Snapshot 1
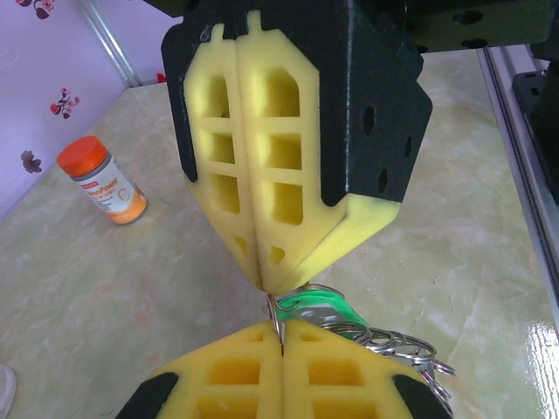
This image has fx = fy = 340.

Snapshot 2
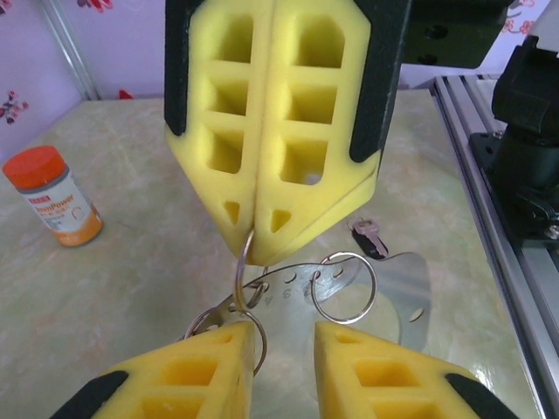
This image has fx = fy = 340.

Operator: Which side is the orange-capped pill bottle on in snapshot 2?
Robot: left
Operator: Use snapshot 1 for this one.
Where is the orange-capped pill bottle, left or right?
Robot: left
